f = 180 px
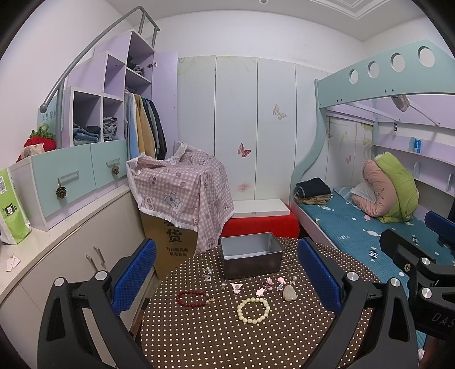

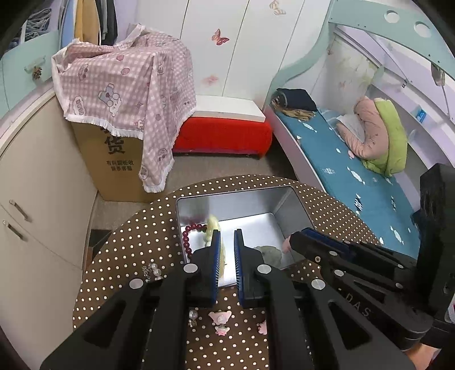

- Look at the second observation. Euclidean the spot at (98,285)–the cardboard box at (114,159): 30 inches
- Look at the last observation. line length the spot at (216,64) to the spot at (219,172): 33 inches
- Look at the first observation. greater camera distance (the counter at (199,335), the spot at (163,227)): the spot at (163,227)
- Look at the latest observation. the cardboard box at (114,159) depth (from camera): 29 inches
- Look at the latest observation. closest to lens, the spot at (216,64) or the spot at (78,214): the spot at (78,214)
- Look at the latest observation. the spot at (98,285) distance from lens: 6 inches
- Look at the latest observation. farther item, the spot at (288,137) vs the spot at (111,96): the spot at (288,137)
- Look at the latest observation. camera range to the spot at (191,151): 50 inches
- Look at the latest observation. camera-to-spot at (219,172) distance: 51 inches
